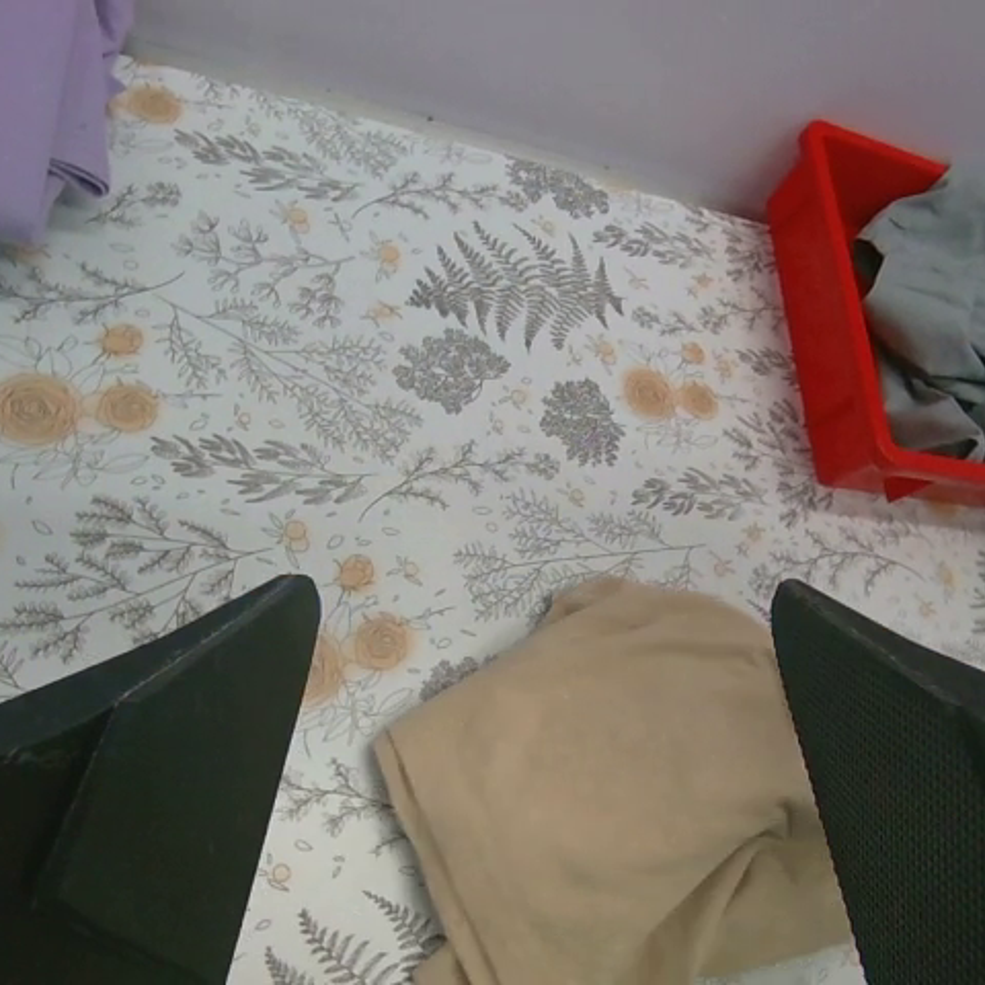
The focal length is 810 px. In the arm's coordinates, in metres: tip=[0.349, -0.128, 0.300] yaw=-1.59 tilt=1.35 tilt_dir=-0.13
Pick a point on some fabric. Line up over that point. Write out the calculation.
Fabric: pixel (9, 81)
Going straight down, the gripper lands at: (293, 768)
Error right in the image ≈ -0.180 m
Error up in the image ≈ 0.285 m
Image right, in the arm's axes = (cos(yaw), sin(yaw)) = (cos(-1.59), sin(-1.59)) = (-0.019, -1.000)
Image up, in the arm's axes = (-sin(yaw), cos(yaw)) = (1.000, -0.019)
Move = error right × image right + error up × image up = -0.180 × (-0.019, -1.000) + 0.285 × (1.000, -0.019) = (0.288, 0.175) m
Goal = tip + move = (0.349, -0.128) + (0.288, 0.175) = (0.637, 0.047) m
Distance to move = √(0.288² + 0.175²) = 0.337 m
Lined up before the move (within 0.02 m)? 0.337 ≥ 0.02, so no
